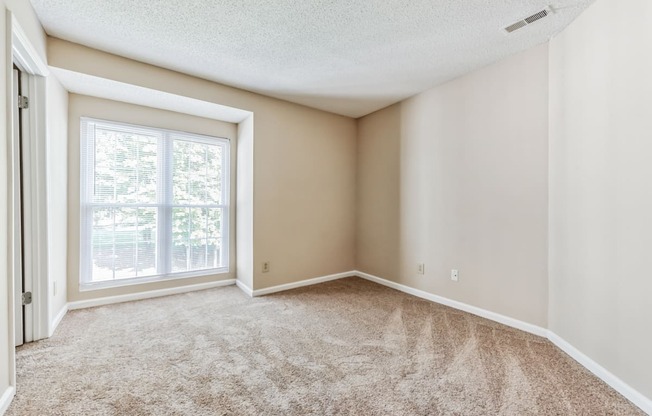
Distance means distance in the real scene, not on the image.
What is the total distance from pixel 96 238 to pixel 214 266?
1.32 meters

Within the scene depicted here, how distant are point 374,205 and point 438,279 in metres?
1.37

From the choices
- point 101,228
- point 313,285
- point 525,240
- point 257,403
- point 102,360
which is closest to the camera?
point 257,403

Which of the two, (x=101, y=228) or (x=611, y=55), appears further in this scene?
(x=101, y=228)

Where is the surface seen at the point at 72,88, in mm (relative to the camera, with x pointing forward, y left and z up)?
(2785, 2530, 1193)

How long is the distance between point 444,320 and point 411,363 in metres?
0.91

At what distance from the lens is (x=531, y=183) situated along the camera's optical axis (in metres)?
2.43

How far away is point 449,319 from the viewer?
2707 millimetres

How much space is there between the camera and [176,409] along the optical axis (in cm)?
151

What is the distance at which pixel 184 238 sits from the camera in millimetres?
3562

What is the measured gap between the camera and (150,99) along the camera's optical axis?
10.0ft

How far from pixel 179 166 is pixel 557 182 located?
3.93m

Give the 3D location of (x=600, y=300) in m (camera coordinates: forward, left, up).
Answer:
(1.86, -1.83, -0.62)

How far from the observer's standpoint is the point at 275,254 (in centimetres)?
365

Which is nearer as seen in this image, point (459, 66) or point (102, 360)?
point (102, 360)

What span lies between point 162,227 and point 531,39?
420 cm

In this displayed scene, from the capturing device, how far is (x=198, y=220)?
3.66 metres

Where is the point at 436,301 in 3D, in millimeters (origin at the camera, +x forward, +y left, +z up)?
(3186, -1261, -1067)

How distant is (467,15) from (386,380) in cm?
259

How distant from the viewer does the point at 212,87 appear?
3156 millimetres

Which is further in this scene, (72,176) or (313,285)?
(313,285)

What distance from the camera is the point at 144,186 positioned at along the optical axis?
10.8ft

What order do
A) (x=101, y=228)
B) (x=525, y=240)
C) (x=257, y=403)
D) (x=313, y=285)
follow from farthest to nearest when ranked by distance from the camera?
(x=313, y=285), (x=101, y=228), (x=525, y=240), (x=257, y=403)
